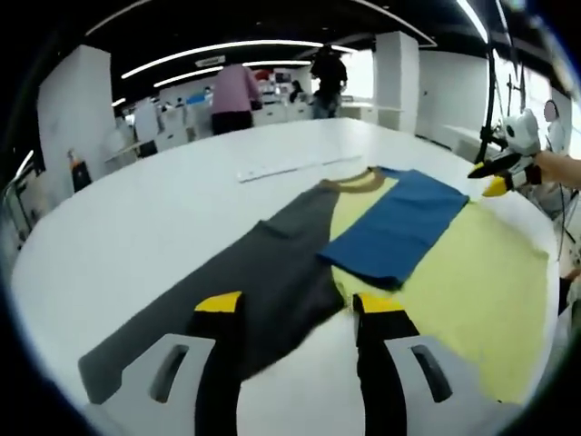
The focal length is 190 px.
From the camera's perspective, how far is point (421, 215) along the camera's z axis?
9.22 inches

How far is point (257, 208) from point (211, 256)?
0.335ft

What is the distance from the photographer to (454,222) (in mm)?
222

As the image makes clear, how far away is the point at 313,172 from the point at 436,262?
274 mm

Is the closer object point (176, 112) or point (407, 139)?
point (407, 139)

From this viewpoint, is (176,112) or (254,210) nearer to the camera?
(254,210)

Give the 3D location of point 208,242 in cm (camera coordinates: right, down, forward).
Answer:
(-11.2, 3.5, 21.8)

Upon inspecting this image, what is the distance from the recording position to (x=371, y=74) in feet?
12.322

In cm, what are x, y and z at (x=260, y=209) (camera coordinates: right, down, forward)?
(-5.4, -0.6, 27.3)

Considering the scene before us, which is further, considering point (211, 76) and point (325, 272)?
point (211, 76)

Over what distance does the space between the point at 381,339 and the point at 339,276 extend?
0.104m

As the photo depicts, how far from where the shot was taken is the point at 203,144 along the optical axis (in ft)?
2.194

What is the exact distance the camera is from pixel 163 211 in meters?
0.281

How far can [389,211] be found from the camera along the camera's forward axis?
24.7cm

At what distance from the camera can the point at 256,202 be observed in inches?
11.39

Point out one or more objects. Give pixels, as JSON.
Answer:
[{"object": "yellow garment", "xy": [472, 282]}]

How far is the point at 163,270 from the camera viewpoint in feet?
0.580

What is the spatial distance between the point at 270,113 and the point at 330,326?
2.346m
